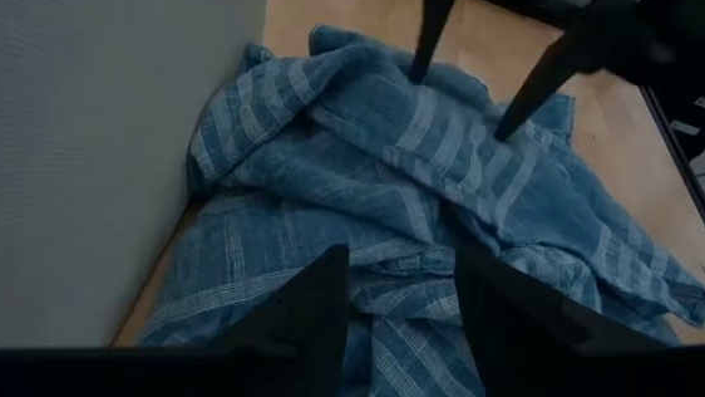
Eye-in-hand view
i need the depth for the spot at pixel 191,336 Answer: 155 millimeters
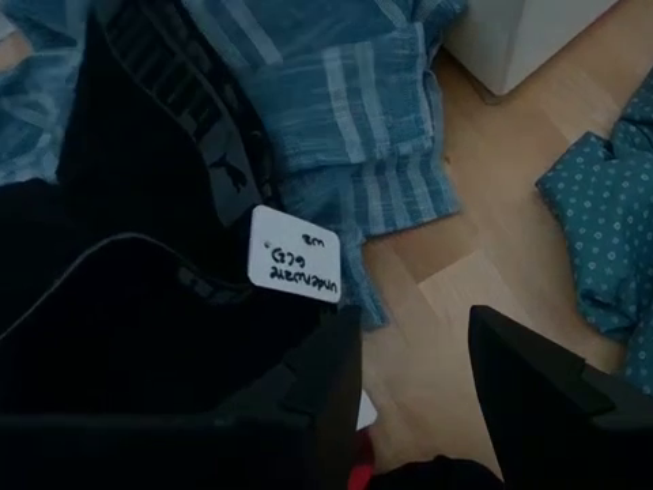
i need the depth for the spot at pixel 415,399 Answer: 227 millimeters
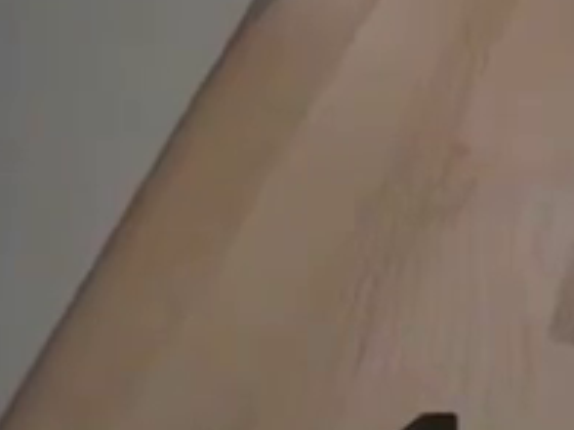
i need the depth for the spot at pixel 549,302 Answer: 236 millimeters
